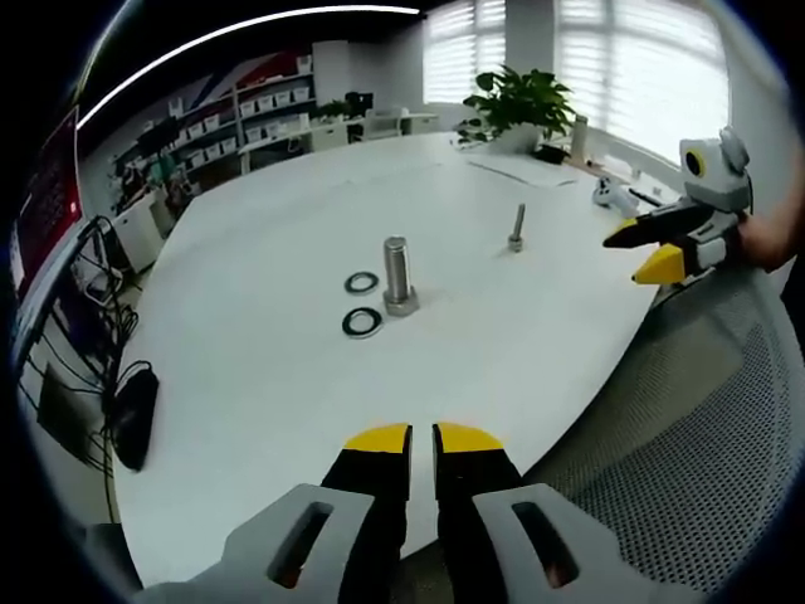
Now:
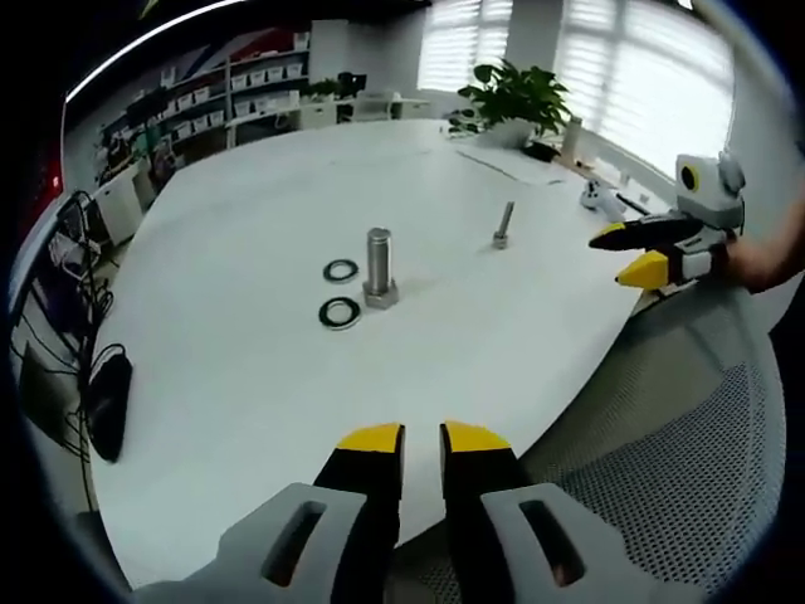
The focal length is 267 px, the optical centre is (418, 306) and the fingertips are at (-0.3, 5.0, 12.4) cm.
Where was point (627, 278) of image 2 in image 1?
[643, 276]
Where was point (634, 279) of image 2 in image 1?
[650, 277]
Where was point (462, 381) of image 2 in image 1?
[481, 384]
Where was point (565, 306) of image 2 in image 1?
[582, 305]
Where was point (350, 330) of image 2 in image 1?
[372, 339]
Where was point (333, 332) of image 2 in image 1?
[356, 341]
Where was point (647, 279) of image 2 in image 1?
[663, 275]
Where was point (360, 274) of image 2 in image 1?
[380, 285]
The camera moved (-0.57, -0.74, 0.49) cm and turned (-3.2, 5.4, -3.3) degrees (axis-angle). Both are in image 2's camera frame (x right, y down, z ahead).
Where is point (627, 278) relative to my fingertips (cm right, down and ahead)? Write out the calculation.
Same point in image 1: (643, 276)
Lens distortion: too large to triangulate
Depth ≈ 16.6 cm
Right of the camera ≈ 16.8 cm
Down from the camera ≈ -2.3 cm
Offset = (right, down, depth) − fingertips = (16.8, -2.3, 16.6) − (-0.3, 5.0, 12.4) = (17.1, -7.3, 4.2) cm
Between the fingers? no
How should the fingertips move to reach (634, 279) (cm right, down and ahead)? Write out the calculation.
Same point in image 1: (650, 277)
Lens distortion: too large to triangulate
Depth ≈ 16.3 cm
Right of the camera ≈ 17.5 cm
Down from the camera ≈ -2.2 cm
Offset = (right, down, depth) − fingertips = (17.5, -2.2, 16.3) − (-0.3, 5.0, 12.4) = (17.8, -7.2, 3.9) cm
Between the fingers? no
